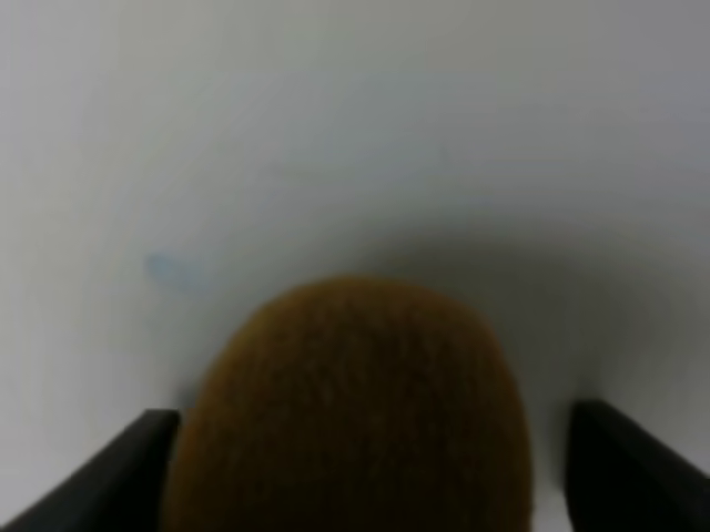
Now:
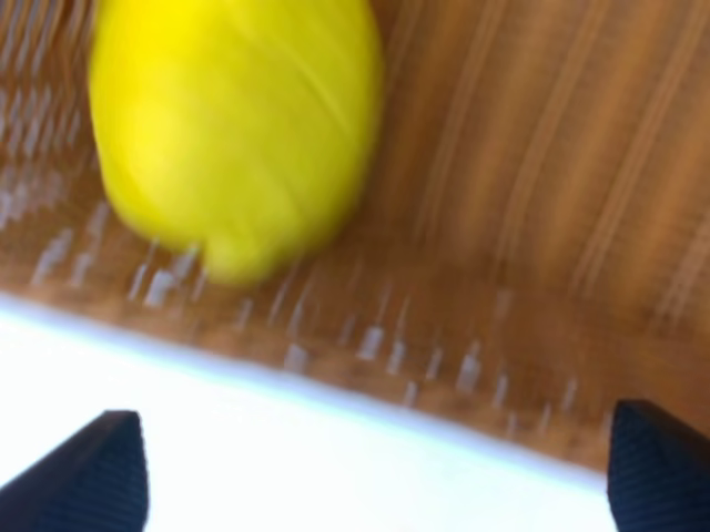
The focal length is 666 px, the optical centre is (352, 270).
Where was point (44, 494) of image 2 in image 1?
on the gripper
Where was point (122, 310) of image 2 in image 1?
out of view
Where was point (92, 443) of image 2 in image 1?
on the gripper
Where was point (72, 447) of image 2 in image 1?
on the gripper
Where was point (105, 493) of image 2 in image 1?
on the gripper
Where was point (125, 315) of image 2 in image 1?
out of view
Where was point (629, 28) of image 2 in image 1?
out of view
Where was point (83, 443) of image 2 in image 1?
on the gripper
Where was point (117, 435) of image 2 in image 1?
on the gripper
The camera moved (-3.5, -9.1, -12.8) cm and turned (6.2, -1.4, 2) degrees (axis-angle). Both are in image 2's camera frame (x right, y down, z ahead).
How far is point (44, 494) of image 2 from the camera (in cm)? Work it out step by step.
In image 1: it moves with the camera, so can't triangulate
Depth by eye ≈ 8.9 cm
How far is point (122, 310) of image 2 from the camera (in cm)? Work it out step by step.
In image 1: out of view, so can't triangulate
Depth by eye ≈ 15.0 cm
